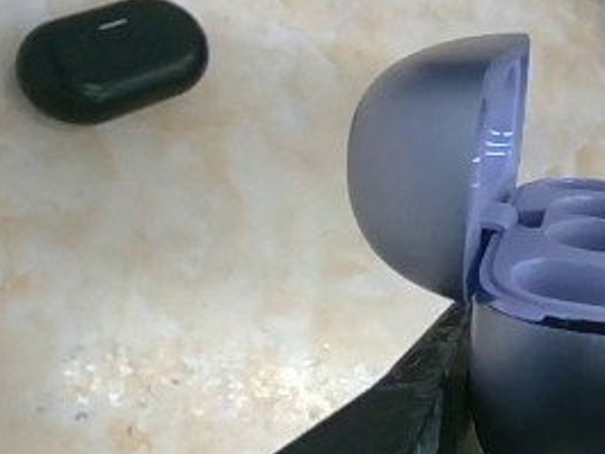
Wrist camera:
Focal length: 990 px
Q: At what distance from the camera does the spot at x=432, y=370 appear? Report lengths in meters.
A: 0.114 m
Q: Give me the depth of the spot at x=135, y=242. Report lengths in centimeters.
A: 37.2 cm
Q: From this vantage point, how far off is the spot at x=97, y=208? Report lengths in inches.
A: 14.7 in
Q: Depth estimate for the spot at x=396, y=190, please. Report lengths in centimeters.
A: 11.4 cm
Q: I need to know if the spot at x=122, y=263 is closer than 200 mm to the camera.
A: No
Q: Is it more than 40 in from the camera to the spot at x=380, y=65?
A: No
